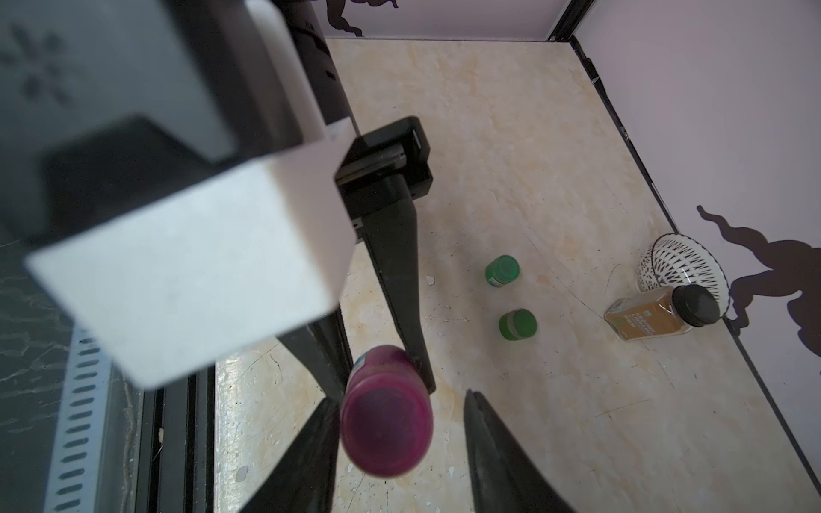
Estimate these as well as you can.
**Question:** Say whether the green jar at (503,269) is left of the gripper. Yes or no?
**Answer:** no

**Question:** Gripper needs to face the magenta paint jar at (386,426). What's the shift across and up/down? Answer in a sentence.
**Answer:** 0.5 centimetres left and 0.8 centimetres down should do it.

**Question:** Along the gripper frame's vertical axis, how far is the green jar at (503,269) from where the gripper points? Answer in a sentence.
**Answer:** The gripper's vertical error to the green jar at (503,269), expressed in its own frame, is 10.2 centimetres down.

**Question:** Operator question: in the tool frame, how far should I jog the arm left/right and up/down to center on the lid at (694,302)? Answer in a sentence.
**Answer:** In the gripper's own frame, pointing the fingers straight at the lid at (694,302) calls for a shift of 32.2 centimetres right and 10.4 centimetres down.

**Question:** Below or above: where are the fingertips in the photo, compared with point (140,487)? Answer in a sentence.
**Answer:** In the photo, the fingertips are above point (140,487).

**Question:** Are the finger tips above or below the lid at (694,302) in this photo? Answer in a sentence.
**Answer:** In the photo, the finger tips are below the lid at (694,302).

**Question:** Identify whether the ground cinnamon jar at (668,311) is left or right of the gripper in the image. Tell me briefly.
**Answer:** My answer: right.

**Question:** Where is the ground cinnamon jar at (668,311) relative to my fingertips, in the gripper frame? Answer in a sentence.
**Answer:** Measured from the fingertips in the gripper's own frame, the ground cinnamon jar at (668,311) lies 30.5 centimetres right, 12.1 centimetres down and 20.4 centimetres forward.

